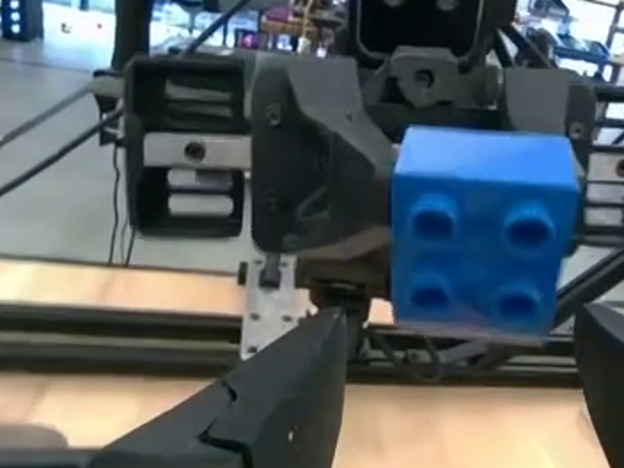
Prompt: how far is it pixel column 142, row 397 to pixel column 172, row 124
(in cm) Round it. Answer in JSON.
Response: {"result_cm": 33}

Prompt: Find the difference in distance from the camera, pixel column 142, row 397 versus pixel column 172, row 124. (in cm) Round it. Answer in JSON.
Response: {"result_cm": 28}

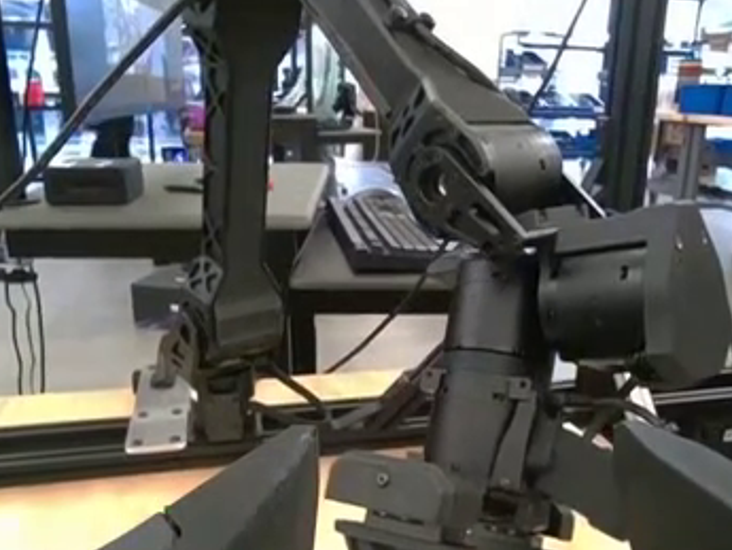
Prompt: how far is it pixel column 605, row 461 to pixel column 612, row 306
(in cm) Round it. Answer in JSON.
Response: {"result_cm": 7}

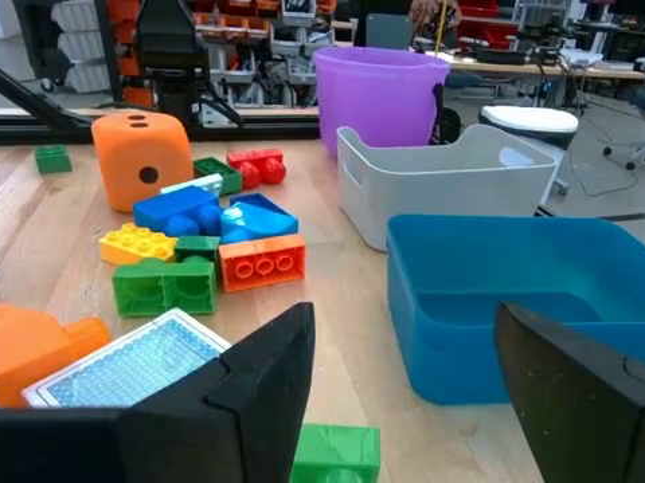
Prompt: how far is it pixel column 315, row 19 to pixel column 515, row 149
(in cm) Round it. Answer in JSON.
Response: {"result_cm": 189}

